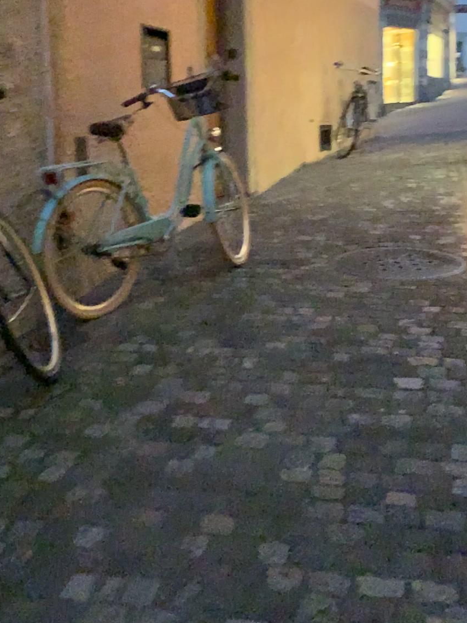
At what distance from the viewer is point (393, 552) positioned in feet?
7.05

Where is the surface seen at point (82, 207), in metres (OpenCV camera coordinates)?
(-0.71, -0.49, 4.04)

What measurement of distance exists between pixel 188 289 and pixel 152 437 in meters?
1.68

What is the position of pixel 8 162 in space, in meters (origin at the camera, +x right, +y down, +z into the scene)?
(-0.96, -0.64, 3.65)

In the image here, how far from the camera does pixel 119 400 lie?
306cm

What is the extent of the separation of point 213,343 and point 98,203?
0.97 metres

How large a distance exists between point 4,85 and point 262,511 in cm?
220

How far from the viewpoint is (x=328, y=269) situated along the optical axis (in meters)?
4.63

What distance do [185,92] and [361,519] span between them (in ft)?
10.1

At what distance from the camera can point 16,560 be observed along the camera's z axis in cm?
217

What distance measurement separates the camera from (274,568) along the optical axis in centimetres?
211

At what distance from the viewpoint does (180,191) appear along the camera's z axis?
4412 millimetres

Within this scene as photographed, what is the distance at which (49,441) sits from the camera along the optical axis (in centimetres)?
280

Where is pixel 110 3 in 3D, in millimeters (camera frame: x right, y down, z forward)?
(-669, -1692, 4640)

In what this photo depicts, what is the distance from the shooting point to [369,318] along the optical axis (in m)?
3.85

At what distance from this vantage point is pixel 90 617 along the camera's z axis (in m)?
1.95
